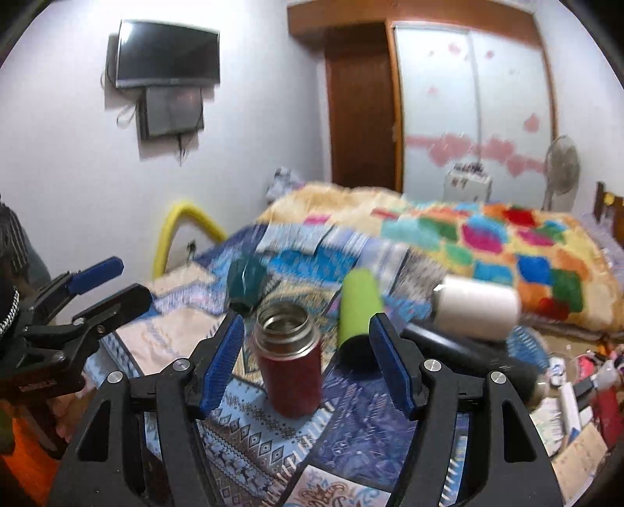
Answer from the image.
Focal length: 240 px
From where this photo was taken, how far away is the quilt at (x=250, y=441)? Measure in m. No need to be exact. 0.19 m
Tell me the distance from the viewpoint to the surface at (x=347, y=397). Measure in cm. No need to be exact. 24 cm
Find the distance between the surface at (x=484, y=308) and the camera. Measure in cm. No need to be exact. 25 cm
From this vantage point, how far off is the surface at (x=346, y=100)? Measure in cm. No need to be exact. 237 cm
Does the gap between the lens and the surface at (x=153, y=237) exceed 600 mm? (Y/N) Y
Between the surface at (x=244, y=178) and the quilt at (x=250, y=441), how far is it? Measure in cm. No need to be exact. 177 cm
